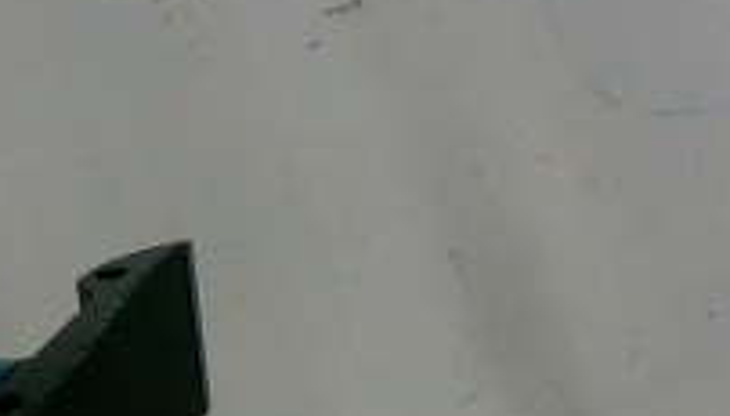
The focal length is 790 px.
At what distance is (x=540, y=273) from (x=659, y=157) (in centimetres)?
5.4

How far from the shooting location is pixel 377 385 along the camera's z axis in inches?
9.63

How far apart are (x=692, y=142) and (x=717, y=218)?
0.085 ft

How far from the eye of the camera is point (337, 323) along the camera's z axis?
0.250 meters

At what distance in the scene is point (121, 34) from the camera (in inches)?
10.97

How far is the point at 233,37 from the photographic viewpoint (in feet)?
0.896

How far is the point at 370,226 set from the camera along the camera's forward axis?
0.254 meters

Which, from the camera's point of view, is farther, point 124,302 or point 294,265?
point 294,265

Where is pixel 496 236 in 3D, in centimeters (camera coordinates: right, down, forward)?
(4.2, 0.9, 24.8)

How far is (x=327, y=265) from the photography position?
25.4cm

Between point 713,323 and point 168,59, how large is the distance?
198 mm

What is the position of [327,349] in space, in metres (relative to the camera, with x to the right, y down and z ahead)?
(-0.011, 0.045, 0.249)

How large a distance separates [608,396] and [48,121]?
0.205 meters

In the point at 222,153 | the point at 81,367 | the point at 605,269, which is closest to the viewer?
the point at 81,367

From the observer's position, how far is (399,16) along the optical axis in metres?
0.267

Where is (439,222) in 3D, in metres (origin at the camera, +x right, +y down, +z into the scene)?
(0.024, 0.005, 0.252)

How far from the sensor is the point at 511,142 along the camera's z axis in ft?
0.832

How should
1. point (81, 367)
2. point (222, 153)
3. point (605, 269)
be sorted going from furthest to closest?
point (222, 153), point (605, 269), point (81, 367)

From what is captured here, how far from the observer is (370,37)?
26.7 cm

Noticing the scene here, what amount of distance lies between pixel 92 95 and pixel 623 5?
0.181 meters

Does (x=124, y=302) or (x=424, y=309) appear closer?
(x=124, y=302)

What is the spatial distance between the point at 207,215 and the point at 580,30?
0.137 m

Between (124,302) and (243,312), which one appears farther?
(243,312)
